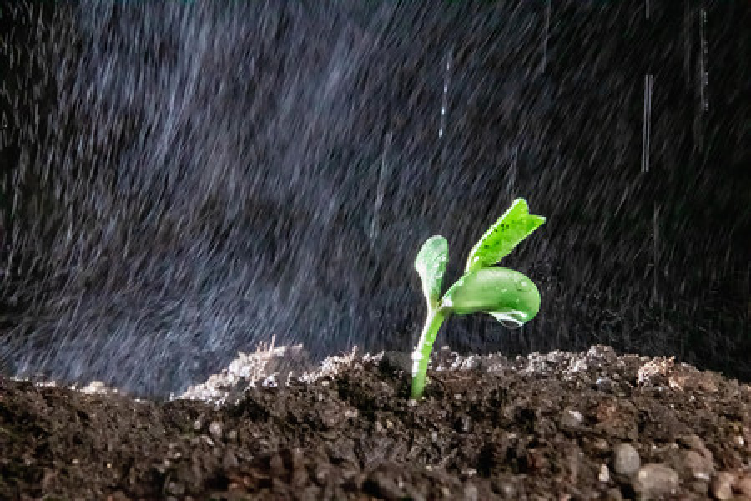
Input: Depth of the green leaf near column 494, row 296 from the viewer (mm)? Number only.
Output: 300
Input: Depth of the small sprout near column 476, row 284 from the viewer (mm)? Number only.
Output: 300
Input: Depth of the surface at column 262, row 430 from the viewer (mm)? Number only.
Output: 283
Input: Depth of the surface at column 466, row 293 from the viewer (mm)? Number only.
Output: 300
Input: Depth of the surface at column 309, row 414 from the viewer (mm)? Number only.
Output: 289
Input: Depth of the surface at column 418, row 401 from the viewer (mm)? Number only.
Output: 301
